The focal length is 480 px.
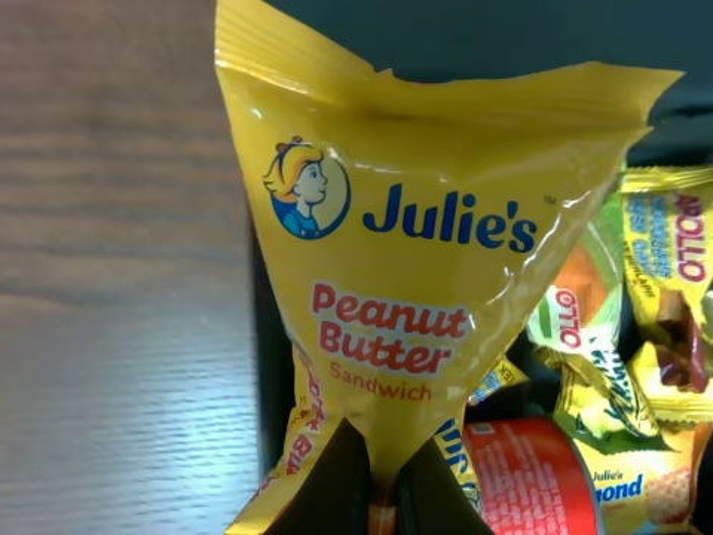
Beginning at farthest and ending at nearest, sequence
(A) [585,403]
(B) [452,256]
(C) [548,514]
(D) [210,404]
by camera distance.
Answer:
(D) [210,404] → (A) [585,403] → (C) [548,514] → (B) [452,256]

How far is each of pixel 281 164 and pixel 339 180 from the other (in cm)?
1.1

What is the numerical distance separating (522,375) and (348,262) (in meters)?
0.13

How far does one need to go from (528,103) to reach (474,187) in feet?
0.08

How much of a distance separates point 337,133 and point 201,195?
12.5 cm

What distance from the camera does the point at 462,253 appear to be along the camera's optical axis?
0.08 m

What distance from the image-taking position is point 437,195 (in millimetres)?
80

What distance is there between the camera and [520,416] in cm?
18.5

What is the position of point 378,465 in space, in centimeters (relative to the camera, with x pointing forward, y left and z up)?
(7.8, -0.4, -3.2)

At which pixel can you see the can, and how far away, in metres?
[532, 476], 0.154 metres

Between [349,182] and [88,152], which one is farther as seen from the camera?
[88,152]

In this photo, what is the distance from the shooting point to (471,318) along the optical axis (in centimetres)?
8.1

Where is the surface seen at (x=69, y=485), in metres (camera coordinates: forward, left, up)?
(0.205, 0.120, -0.091)

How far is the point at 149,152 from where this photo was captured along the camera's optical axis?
0.19 m

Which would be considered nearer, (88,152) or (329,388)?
(329,388)

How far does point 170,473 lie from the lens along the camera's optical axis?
0.21 meters

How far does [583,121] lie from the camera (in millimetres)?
91

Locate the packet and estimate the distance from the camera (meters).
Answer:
(419, 283), 0.080 meters

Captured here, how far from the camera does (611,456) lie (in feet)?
0.57
